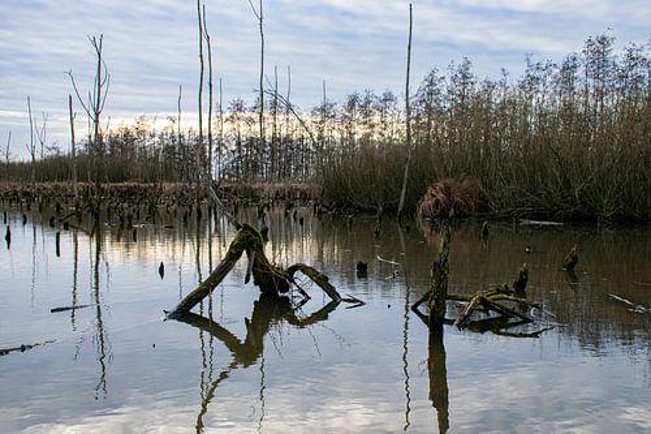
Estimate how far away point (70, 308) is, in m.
4.945
